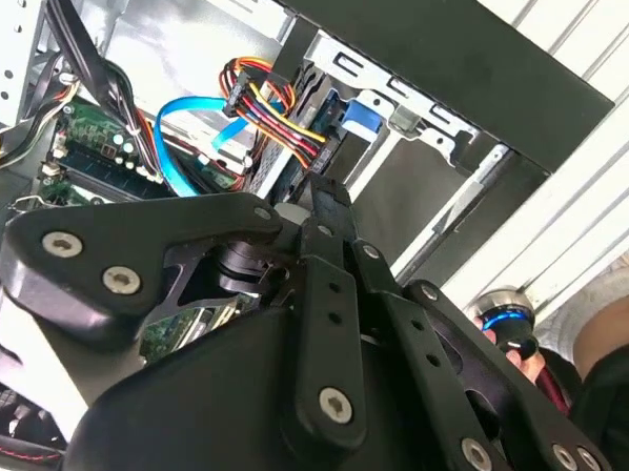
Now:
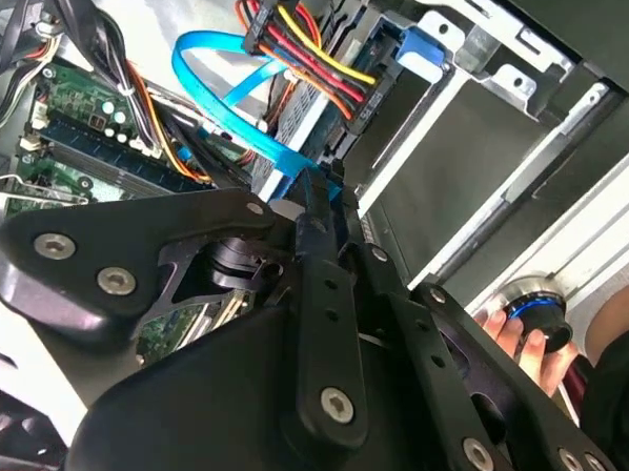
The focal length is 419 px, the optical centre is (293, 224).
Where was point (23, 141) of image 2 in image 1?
[45, 167]
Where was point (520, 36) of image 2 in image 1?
[432, 110]
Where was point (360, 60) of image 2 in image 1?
[317, 121]
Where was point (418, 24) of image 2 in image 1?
[356, 98]
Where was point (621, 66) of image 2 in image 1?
[511, 134]
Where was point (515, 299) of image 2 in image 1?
[488, 310]
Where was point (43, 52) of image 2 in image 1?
[64, 94]
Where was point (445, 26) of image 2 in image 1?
[378, 100]
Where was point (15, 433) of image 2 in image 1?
[32, 422]
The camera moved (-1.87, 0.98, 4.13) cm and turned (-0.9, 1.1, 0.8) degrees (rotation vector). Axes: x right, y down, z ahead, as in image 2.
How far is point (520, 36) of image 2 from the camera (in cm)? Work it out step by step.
Match in image 1: (432, 110)
Lens distortion: small
Without the rotation = (432, 110) rotated by (0.9, -1.1, -0.8) degrees = (422, 102)
Parallax in x = 422 - 520 = -98 px
Pixels from centre = 422 - 293 = 129 px
Depth = (focal length * move right - pixels from centre * move ahead) / parallax = (419 * (-1.87) - 129 * 4.13) / (-98) = (-783.53 - 532.77) / (-98) = -1316.3 / (-98) = 13.4 cm
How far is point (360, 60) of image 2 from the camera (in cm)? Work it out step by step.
Match in image 1: (317, 121)
Lens distortion: small
Without the rotation = (317, 121) rotated by (0.9, -1.1, -0.8) degrees = (308, 114)
Parallax in y = 114 - 60 = 54 px
Pixels from centre = 114 - 224 = -110 px
Depth = (focal length * move down - pixels from centre * move ahead) / parallax = (419 * 0.98 - (-110) * 4.13) / 54 = (410.62 - (-454.3)) / 54 = 864.92 / 54 = 16.0 cm
